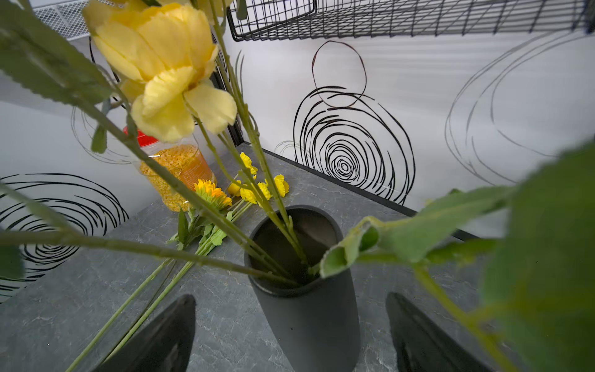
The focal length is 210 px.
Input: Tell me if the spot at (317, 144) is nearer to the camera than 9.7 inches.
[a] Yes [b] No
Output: b
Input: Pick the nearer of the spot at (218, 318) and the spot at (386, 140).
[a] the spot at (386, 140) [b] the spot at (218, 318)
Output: b
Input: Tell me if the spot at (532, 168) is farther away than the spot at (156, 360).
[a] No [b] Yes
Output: b
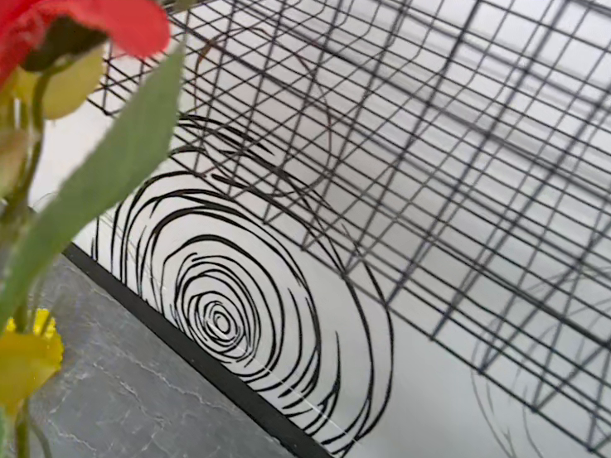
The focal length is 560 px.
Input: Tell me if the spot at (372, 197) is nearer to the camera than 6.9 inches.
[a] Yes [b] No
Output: b
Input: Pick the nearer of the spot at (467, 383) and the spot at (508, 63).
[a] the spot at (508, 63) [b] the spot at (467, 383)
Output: a
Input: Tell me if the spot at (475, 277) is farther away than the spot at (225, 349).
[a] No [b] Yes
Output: a
